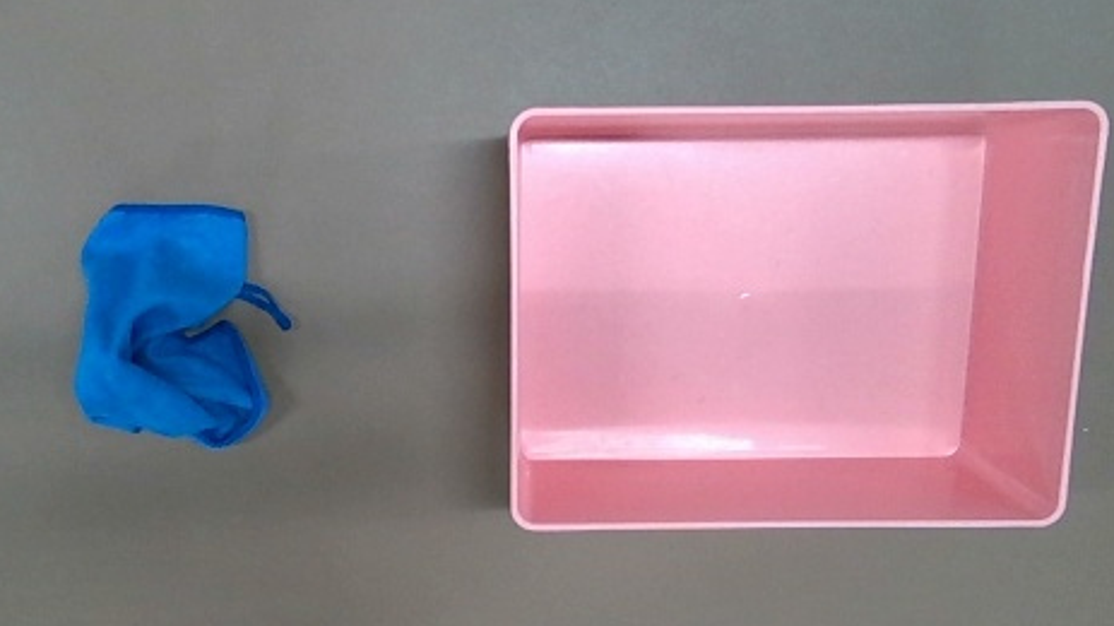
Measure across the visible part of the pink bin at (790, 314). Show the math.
Physical size: about 32.9 cm
Edge pixels: (514, 319), (1084, 313)
Size in the image = sqrt((1084 - 514)^2 + (319 - 313)^2) = 570 px
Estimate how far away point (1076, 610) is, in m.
0.640
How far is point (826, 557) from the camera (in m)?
0.638
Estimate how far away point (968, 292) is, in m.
0.605
